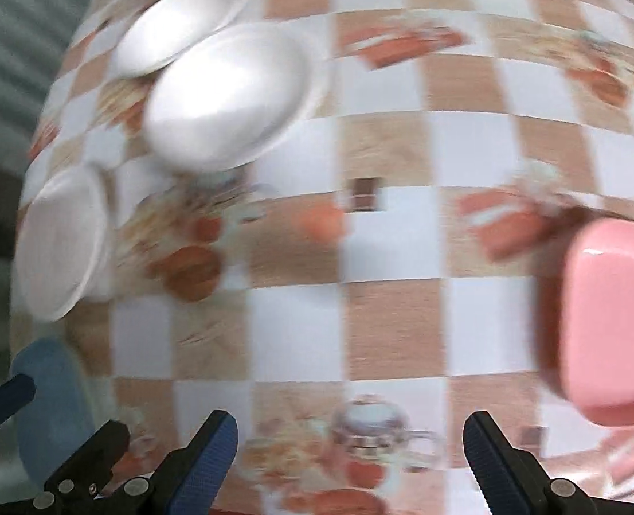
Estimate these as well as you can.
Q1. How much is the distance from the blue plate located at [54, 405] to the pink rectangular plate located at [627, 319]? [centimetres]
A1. 46.3 centimeters.

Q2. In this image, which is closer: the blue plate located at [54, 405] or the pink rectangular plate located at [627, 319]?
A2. The pink rectangular plate.

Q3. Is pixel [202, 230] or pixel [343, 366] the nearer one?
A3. Pixel [343, 366].

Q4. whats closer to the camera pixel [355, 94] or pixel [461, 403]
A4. Pixel [461, 403].

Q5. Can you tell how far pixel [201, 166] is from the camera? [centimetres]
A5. 21.3 centimeters.

